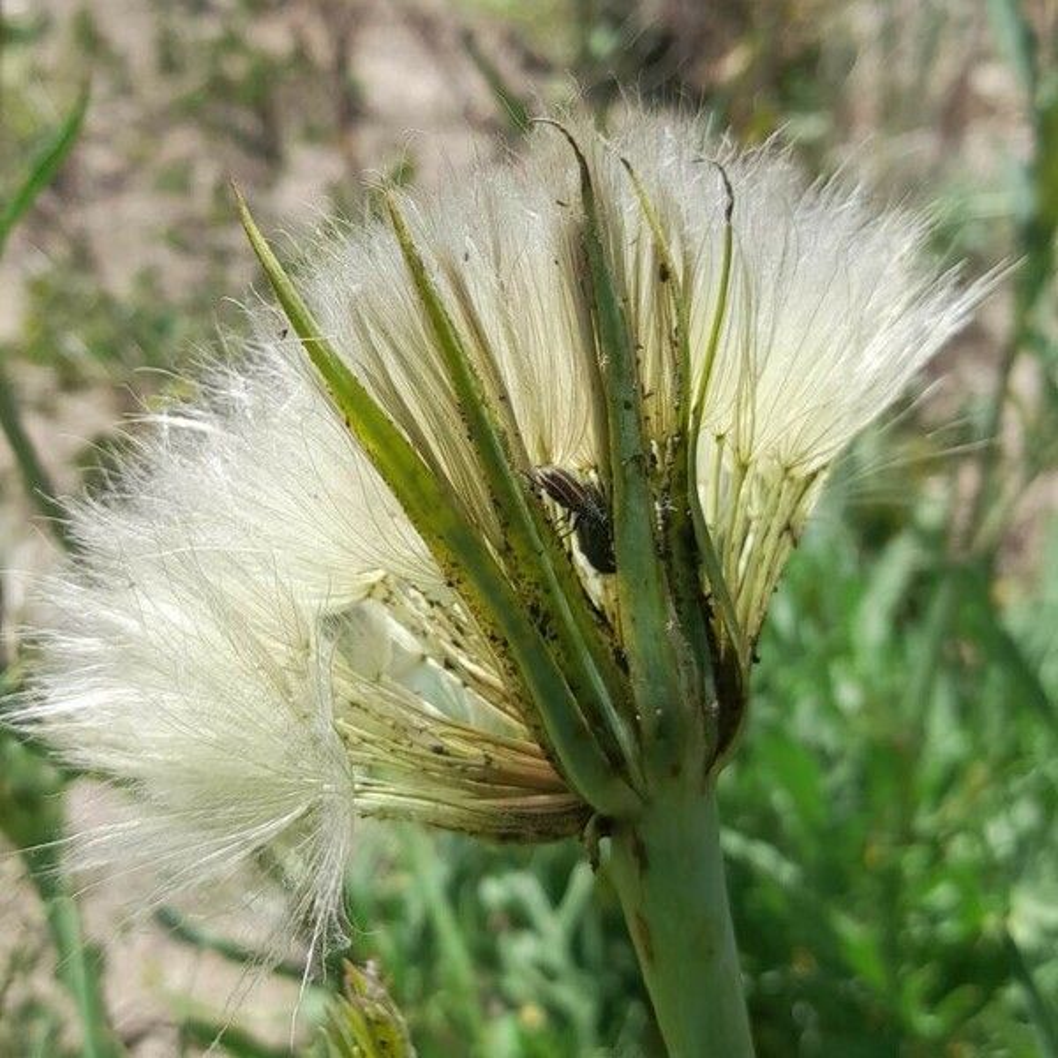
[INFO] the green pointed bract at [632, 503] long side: 4.8 cm
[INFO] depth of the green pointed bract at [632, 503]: 17.2 cm
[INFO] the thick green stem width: 0.8 cm
